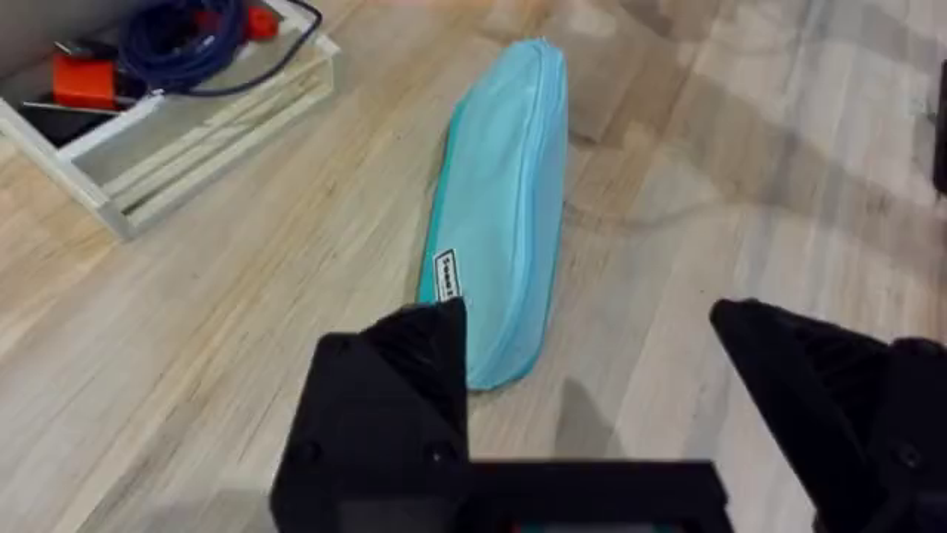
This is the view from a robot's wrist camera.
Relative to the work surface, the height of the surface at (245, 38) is 46 millimeters.
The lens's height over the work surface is 322 millimeters.
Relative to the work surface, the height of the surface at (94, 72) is 42 millimeters.
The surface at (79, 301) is 0 millimeters above the work surface.
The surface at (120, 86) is 34 millimeters above the work surface.
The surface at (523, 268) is 95 millimeters above the work surface.
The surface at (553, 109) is 90 millimeters above the work surface.
